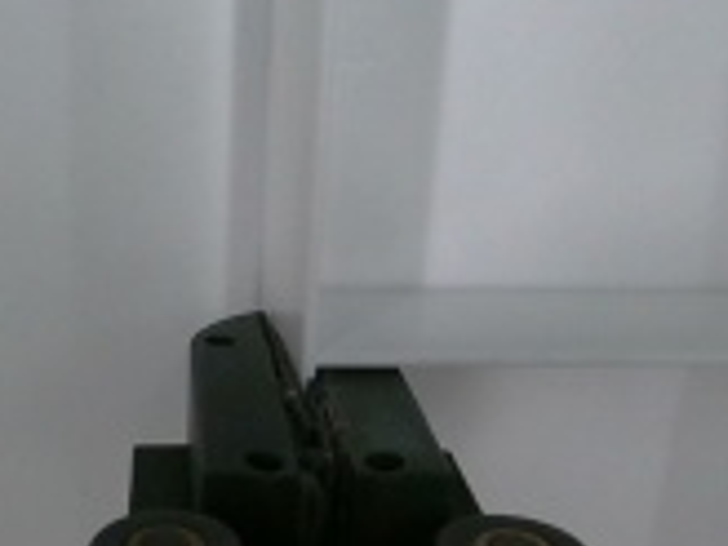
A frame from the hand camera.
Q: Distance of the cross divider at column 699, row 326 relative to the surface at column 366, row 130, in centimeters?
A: About 6 cm.
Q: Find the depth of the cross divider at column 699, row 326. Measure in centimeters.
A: About 16 cm.
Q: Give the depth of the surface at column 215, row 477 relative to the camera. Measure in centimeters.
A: Roughly 8 cm from the viewpoint.
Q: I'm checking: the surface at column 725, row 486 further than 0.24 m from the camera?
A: No
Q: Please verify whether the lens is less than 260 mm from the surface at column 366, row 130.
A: Yes
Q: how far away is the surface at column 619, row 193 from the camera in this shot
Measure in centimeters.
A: Its depth is about 17 cm.
